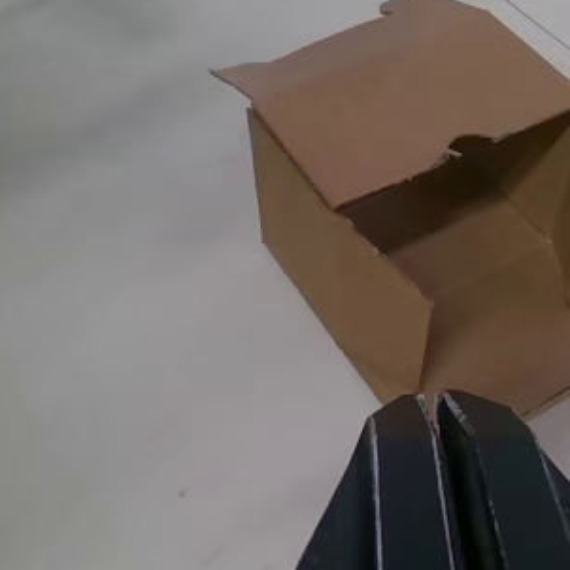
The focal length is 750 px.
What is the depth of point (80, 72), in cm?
36.6
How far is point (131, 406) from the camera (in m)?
0.262
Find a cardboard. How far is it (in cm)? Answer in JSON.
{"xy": [452, 119], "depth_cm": 23.9}
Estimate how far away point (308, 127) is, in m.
0.240
